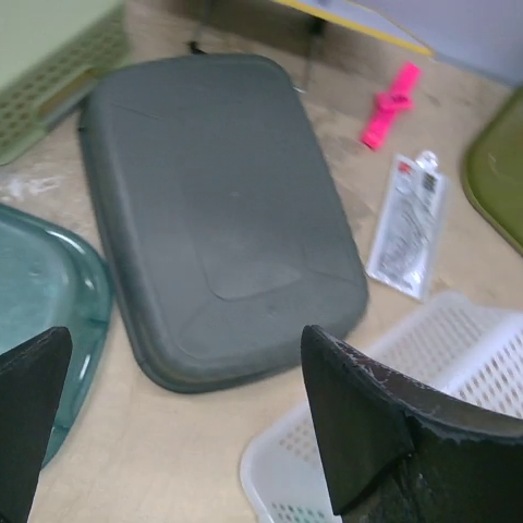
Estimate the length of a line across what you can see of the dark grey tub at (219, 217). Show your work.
Actual size ≈ 24.2 cm
Edge pixels: (103, 249), (332, 181)
Size in the image = √((332 − 103)² + (249 − 181)²) = 239 px
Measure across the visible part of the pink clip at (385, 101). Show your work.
Actual size ≈ 4.0 cm
Edge pixels: (376, 94), (400, 113)
Size in the image = √((400 − 376)² + (113 − 94)²) = 31 px
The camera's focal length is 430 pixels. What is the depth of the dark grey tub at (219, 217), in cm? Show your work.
Distance = focal length × actual size ÷ size in the image = 430 × 24.2 ÷ 239 = 43.5 cm
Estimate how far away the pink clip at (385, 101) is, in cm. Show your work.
Distance = focal length × actual size ÷ size in the image = 430 × 4.0 ÷ 31 = 55.5 cm
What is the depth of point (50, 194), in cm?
43.3
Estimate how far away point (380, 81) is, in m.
0.569
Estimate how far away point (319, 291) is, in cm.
40.4
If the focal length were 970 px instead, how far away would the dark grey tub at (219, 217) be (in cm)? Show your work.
Distance = focal length × actual size ÷ size in the image = 970 × 24.2 ÷ 239 = 98.2 cm
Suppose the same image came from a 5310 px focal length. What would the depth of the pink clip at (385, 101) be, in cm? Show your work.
Distance = focal length × actual size ÷ size in the image = 5310 × 4.0 ÷ 31 = 685.2 cm
